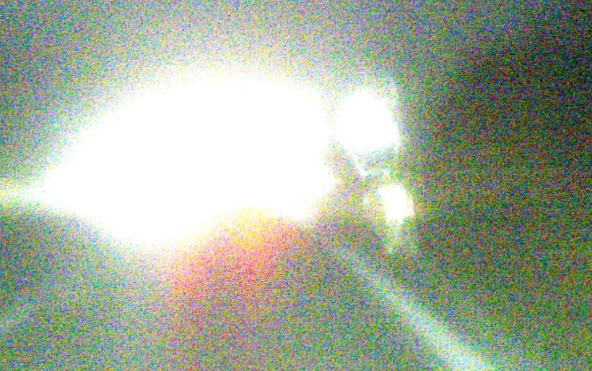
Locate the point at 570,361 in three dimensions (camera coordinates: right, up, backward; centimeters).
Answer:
(202, -129, -1821)

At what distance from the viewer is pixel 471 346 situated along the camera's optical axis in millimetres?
19684

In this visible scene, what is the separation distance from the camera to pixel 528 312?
23770 millimetres

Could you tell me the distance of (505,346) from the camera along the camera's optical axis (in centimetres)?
1979

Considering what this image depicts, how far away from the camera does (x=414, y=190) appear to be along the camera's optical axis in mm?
42228

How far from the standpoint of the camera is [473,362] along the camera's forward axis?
18146mm

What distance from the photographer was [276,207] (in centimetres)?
5031

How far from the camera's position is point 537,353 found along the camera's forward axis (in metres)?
19.8

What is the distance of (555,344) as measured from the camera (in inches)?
801

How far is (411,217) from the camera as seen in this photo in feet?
138
